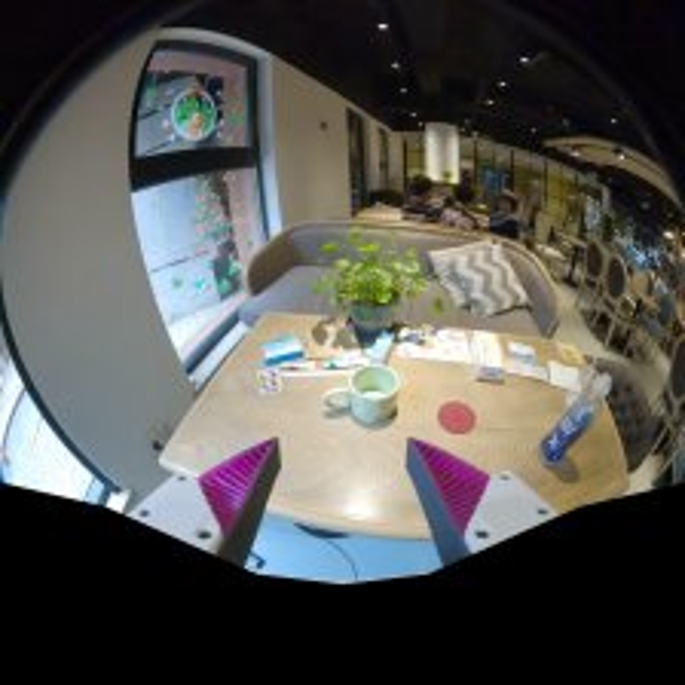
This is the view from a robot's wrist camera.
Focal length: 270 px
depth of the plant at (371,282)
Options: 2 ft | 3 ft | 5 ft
2 ft
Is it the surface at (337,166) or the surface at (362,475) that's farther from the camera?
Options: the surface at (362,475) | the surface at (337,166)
the surface at (337,166)
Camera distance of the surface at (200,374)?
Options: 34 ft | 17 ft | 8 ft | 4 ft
4 ft
